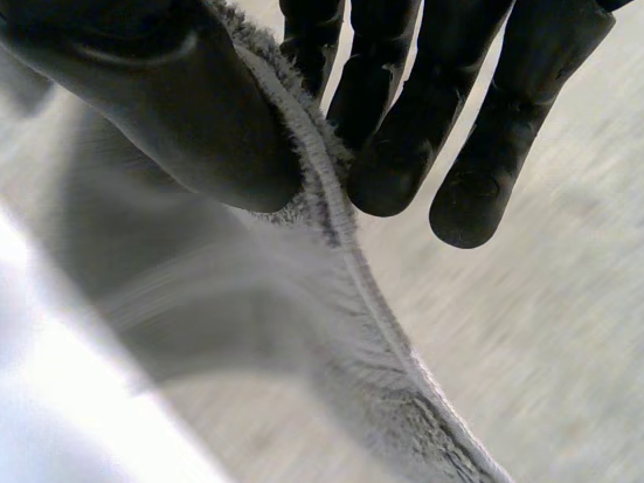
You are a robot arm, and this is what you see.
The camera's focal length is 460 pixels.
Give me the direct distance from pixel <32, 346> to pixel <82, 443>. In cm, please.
14.2 centimetres
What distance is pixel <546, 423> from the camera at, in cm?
51.9 centimetres
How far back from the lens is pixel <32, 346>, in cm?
53.9 centimetres
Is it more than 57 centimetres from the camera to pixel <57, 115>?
yes
